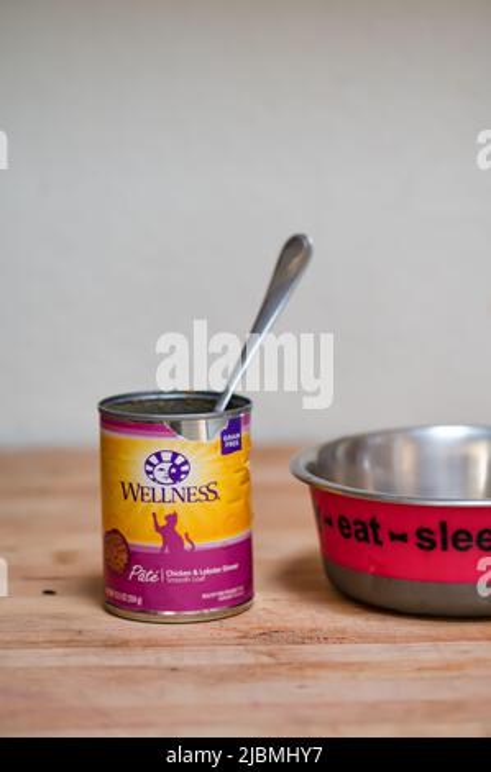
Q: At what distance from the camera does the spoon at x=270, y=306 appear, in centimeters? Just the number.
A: 93.0
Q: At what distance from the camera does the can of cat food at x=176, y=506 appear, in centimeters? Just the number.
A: 90.4
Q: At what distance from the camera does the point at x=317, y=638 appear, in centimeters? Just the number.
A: 90.5
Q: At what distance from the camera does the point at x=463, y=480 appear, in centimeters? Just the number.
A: 103.7
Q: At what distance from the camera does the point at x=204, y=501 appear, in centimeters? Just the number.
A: 90.9
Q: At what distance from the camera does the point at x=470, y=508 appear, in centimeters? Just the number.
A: 89.2
